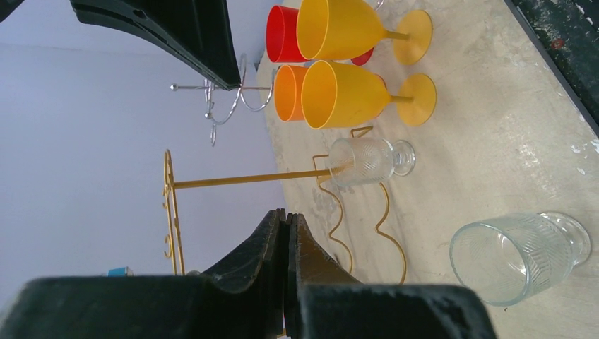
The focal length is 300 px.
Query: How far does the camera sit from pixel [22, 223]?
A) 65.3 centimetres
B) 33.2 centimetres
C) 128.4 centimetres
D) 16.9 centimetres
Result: A
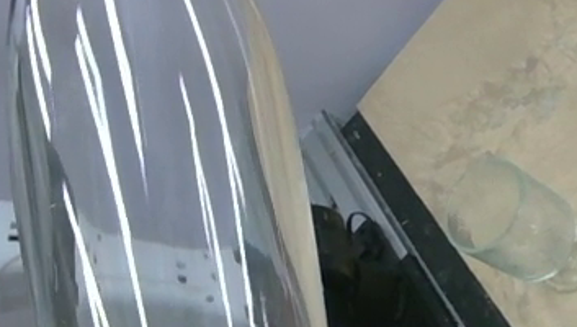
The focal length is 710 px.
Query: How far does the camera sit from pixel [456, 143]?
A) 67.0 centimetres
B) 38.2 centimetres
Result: A
